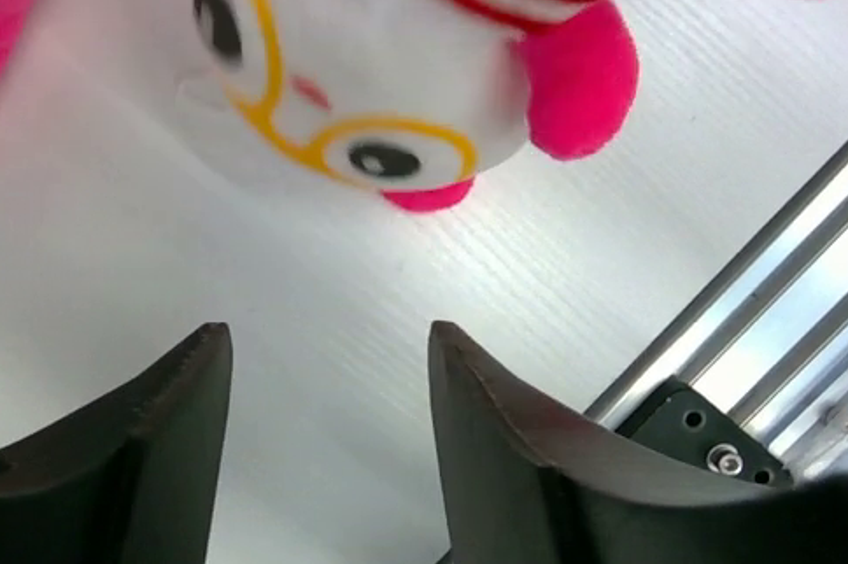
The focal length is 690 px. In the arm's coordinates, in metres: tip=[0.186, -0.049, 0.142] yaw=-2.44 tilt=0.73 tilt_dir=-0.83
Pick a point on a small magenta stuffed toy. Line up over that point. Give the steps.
Small magenta stuffed toy: pixel (405, 14)
Going straight down, the gripper lands at: (343, 255)
Error right in the image ≈ 0.018 m
Error up in the image ≈ 0.072 m
Image right, in the arm's axes = (cos(yaw), sin(yaw)) = (cos(-2.44), sin(-2.44)) = (-0.764, -0.645)
Image up, in the arm's axes = (-sin(yaw), cos(yaw)) = (0.645, -0.764)
Move = error right · image right + error up · image up = 0.018 · (-0.764, -0.645) + 0.072 · (0.645, -0.764) = (0.033, -0.067) m
Goal = tip + move = (0.186, -0.049) + (0.033, -0.067) = (0.219, -0.116) m
Length of the move = √(0.033² + (-0.067)²) = 0.075 m
Lined up already (within 0.02 m)? 0.075 ≥ 0.02, so no
